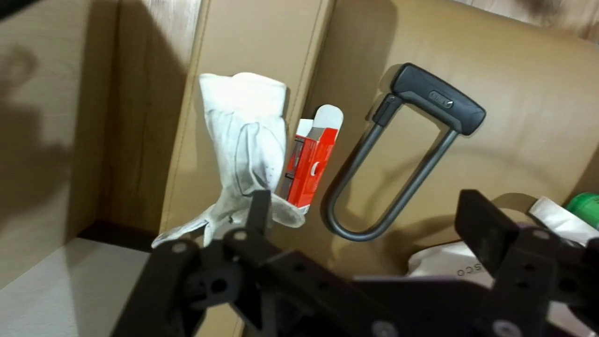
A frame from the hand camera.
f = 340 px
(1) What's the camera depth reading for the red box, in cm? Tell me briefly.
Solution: Close to 52 centimeters.
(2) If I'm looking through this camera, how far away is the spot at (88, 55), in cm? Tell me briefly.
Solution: Approximately 83 centimeters.
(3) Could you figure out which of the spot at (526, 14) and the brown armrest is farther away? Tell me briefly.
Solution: The camera can't see the brown armrest from here.
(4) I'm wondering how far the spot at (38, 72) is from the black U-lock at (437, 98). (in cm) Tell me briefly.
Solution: 77 centimeters
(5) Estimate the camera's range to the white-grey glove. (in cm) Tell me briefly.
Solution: Looks like 28 centimeters.
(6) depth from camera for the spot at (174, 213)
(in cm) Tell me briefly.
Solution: Roughly 32 centimeters from the viewpoint.
